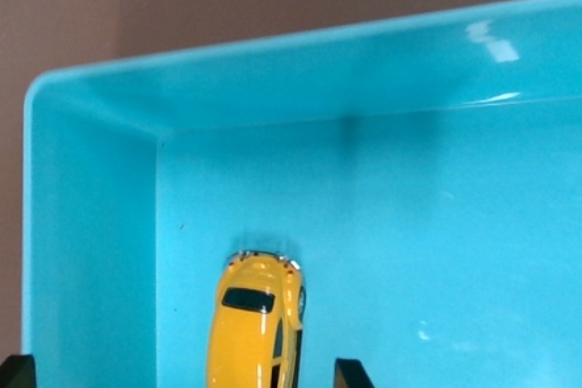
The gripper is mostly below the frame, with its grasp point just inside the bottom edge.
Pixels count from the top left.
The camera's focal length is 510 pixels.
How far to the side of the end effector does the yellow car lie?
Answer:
right by 0.028 metres
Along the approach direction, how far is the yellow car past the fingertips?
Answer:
0.081 metres
